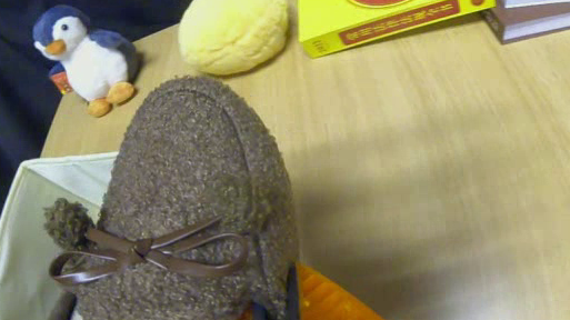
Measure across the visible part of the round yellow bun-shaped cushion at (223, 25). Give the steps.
Physical size ≈ 14.6 cm
Opposite edges: (180, 25), (287, 25)
Apparent size = 287 - 180 = 107 px
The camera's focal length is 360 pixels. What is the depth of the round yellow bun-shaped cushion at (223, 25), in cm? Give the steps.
Distance = focal length * physical size / apparent size = 360 * 14.6 / 107 = 49.1 cm
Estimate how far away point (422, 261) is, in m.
0.288
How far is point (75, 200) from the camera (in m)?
0.385
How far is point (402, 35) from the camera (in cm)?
45.6
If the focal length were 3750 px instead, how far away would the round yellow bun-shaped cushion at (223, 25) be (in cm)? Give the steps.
Distance = focal length * physical size / apparent size = 3750 * 14.6 / 107 = 511.7 cm
